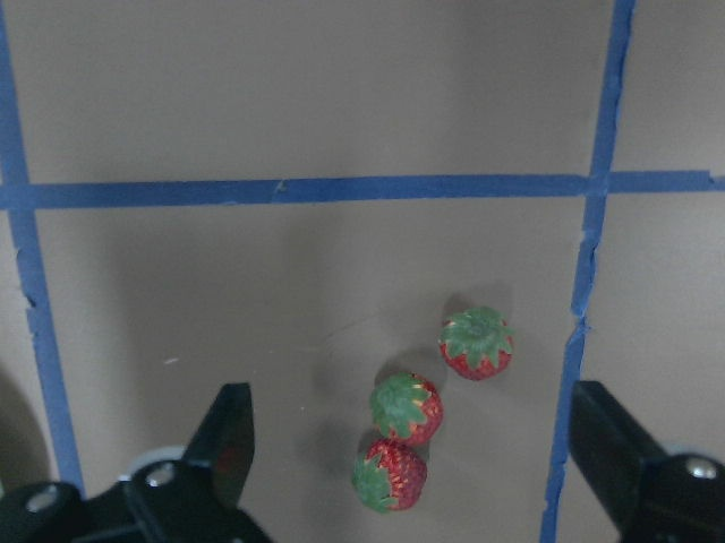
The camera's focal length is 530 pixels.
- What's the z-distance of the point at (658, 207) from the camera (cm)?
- ~24.0 centimetres
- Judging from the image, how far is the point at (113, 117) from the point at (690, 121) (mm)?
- ~238 millimetres
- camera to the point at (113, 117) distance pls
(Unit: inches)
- ~7.8 inches
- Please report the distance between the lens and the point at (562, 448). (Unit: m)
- ~0.274 metres
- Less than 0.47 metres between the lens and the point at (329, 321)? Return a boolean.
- true
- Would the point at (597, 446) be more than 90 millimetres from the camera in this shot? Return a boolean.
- true
